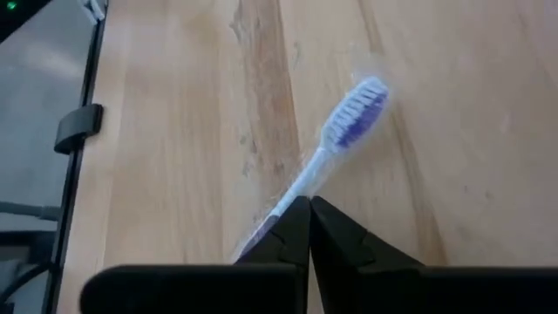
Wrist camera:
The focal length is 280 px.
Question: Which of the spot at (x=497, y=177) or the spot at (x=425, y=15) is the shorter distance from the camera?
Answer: the spot at (x=497, y=177)

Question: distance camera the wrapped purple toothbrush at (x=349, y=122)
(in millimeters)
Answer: 124 mm

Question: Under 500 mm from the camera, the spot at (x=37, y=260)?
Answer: yes

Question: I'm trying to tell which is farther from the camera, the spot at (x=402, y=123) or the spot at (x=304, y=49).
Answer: the spot at (x=304, y=49)

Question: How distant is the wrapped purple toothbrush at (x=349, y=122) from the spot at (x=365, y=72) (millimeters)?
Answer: 26 mm

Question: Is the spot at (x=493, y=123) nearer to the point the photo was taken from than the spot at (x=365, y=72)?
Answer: yes

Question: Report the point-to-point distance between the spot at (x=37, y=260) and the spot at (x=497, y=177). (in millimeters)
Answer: 287 mm

